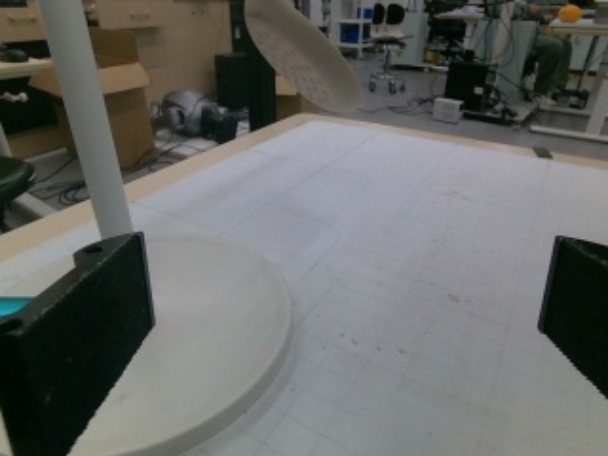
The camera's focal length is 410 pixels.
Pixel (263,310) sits 11.3 in from the camera.
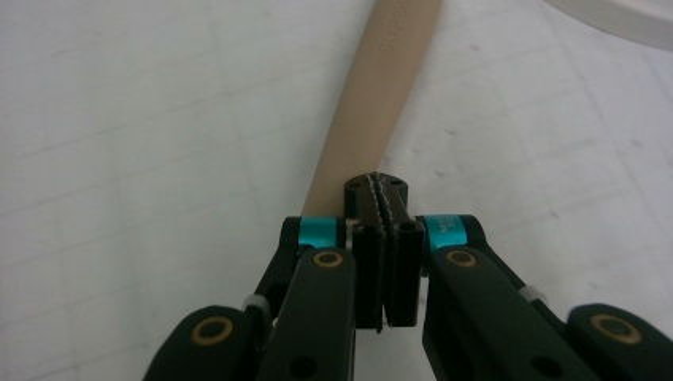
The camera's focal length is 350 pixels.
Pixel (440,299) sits 2.4 in from the camera.
